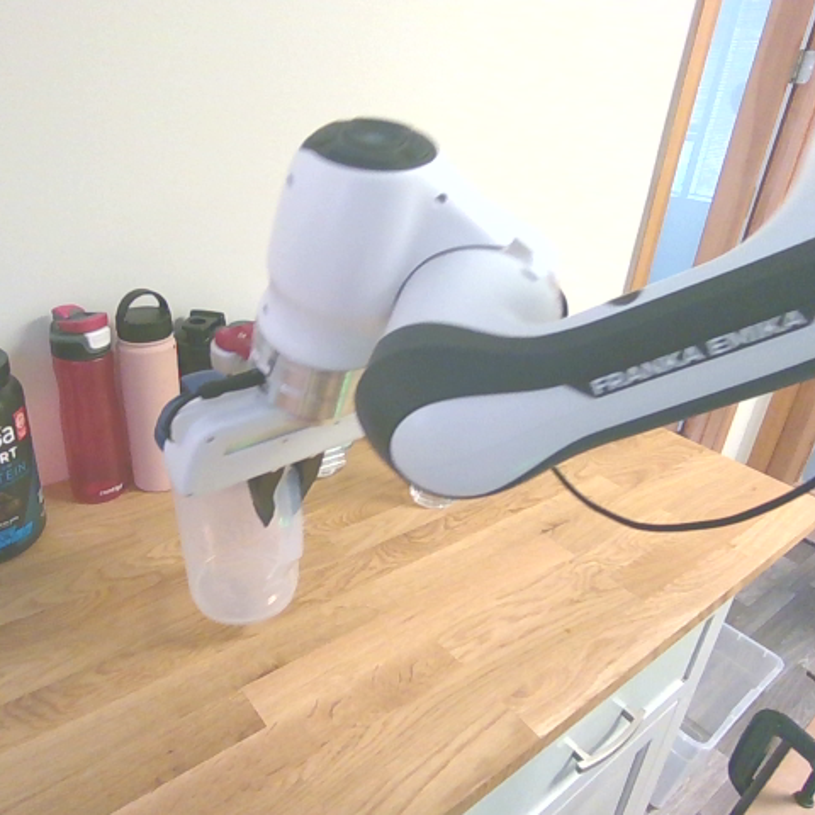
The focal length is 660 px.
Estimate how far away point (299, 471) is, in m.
0.539
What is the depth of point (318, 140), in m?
0.355
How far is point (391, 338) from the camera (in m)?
0.328
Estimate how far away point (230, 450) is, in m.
0.453
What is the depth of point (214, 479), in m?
0.466
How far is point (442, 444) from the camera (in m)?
0.303
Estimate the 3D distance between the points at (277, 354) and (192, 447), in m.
0.084
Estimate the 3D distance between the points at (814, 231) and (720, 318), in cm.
4.5
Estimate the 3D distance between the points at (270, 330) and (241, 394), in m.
0.054
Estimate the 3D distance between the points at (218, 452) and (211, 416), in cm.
3.1
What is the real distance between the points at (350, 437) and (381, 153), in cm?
24.4
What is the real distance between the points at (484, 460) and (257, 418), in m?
0.185
